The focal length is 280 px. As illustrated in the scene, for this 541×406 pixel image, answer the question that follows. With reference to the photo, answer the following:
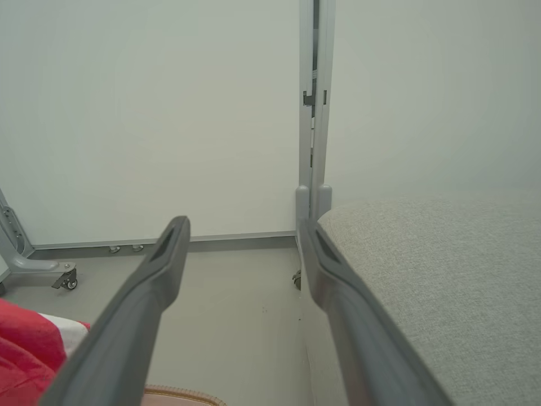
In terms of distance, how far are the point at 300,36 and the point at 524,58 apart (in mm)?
545

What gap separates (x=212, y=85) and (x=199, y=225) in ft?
1.40

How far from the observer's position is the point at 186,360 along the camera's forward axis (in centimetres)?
59.6

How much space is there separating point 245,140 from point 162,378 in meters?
0.61

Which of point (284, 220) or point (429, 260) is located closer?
point (429, 260)

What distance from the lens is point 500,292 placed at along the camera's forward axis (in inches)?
11.52

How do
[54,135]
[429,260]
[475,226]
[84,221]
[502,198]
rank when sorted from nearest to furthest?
[429,260] < [475,226] < [502,198] < [54,135] < [84,221]

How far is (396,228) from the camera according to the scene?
41.2cm

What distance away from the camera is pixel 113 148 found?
748 mm

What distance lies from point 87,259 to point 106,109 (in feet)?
1.82

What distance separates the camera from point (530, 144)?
812 millimetres

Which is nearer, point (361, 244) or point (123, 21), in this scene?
point (361, 244)

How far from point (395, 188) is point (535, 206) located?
42.8 cm

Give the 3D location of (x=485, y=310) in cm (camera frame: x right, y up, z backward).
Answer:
(19.9, -10.0, -27.7)

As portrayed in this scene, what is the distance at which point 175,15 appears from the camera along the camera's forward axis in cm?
62.2

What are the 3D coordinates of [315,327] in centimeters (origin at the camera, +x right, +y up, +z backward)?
(6.3, -17.7, -40.1)

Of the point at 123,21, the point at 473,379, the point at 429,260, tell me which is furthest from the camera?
the point at 123,21

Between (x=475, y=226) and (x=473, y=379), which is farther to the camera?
(x=475, y=226)

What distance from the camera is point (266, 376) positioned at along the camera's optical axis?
0.57 meters

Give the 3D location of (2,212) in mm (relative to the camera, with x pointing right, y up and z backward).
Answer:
(-862, -32, -770)

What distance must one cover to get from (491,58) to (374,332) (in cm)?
90.0

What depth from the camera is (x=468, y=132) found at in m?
0.79

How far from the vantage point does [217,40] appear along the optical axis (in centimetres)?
65.5
